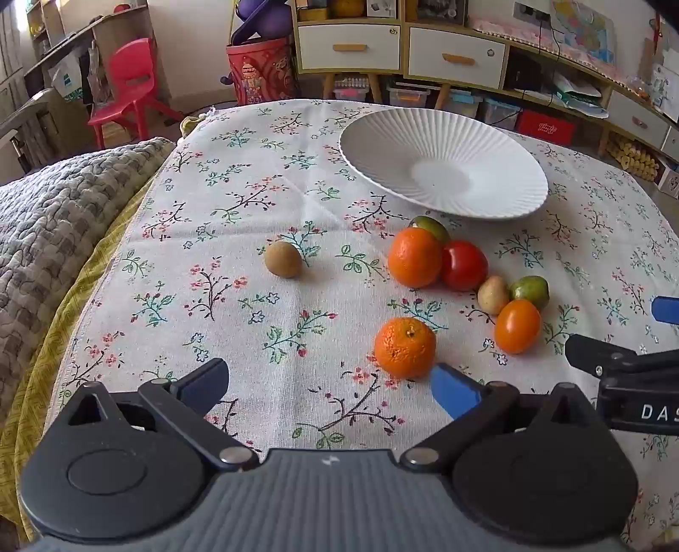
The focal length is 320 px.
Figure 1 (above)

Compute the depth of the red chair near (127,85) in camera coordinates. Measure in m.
0.969 meters
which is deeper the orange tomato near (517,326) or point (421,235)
point (421,235)
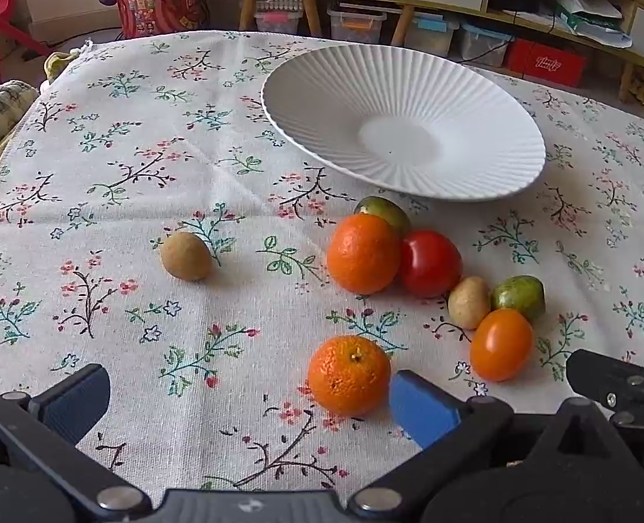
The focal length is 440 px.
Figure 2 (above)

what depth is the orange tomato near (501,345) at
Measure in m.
0.200 meters
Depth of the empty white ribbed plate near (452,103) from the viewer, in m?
0.348 meters
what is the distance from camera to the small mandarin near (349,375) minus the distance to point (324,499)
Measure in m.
0.117 meters
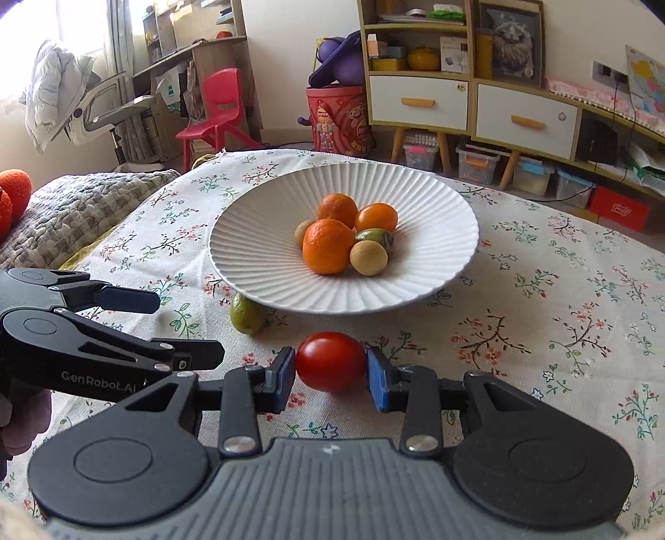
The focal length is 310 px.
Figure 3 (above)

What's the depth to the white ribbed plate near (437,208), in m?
0.254 meters
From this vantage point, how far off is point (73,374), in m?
0.087 meters
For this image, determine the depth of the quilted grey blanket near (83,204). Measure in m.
0.354 meters
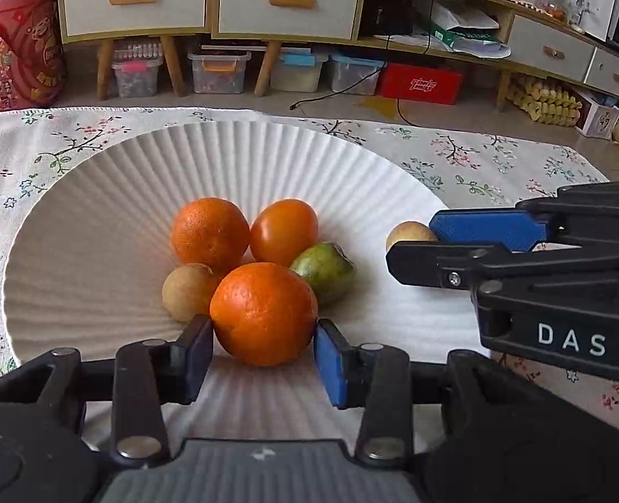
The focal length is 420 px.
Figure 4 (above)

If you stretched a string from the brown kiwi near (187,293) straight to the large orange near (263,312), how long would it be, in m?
0.043 meters
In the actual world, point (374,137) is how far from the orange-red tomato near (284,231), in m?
0.196 meters
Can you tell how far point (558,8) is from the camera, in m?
1.140 meters
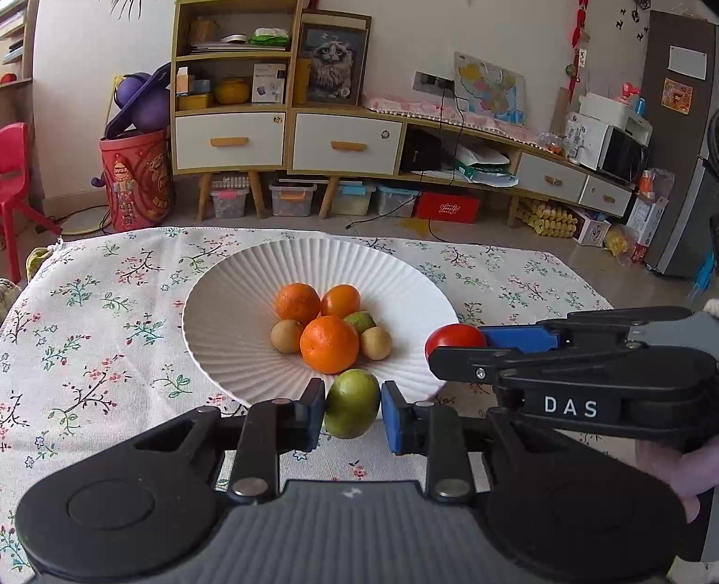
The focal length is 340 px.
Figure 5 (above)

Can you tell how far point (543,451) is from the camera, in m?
0.073 meters
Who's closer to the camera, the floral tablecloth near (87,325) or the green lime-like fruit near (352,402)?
the green lime-like fruit
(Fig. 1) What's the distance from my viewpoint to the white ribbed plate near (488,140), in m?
0.307 meters
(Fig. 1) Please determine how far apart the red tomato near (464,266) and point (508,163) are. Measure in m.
0.176 meters
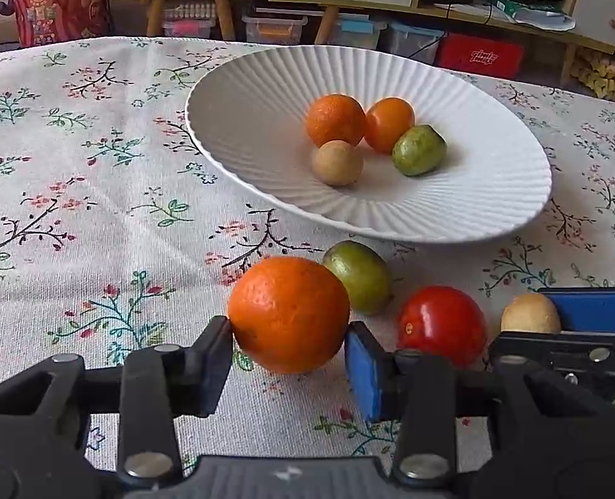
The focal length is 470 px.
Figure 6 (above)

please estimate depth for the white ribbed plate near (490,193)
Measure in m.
0.241 meters
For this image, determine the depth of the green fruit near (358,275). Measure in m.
0.196 meters
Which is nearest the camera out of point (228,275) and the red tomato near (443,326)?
the red tomato near (443,326)
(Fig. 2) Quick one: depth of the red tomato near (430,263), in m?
0.227 meters
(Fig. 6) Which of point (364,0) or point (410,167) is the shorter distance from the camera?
point (410,167)
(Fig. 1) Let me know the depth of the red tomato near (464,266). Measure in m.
0.206 meters
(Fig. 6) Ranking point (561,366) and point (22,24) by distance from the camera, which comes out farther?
point (22,24)
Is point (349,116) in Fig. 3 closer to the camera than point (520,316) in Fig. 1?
no
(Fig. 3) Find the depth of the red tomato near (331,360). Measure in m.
0.132 meters
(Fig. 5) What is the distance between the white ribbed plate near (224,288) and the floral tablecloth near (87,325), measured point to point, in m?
0.143 meters
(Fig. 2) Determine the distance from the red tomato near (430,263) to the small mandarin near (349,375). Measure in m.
0.080 meters
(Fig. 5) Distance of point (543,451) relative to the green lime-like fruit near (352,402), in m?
0.081 meters
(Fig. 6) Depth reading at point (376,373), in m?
0.109 meters
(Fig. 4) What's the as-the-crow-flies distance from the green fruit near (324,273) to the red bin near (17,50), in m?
1.093 meters
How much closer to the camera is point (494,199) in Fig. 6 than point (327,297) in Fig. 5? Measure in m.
0.051 meters
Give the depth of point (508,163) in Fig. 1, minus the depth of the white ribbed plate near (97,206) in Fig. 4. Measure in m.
0.099 meters
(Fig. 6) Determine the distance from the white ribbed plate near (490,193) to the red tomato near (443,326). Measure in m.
0.102 meters
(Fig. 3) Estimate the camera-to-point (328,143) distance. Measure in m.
1.204 meters
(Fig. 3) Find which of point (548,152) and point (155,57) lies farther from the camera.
point (155,57)
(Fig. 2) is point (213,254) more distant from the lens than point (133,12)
no
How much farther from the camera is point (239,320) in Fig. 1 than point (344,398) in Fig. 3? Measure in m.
0.048 meters
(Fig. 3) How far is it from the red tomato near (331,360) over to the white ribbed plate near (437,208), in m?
0.182 meters
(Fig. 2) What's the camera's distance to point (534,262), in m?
0.265 meters
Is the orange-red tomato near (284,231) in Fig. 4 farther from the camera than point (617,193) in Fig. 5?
no
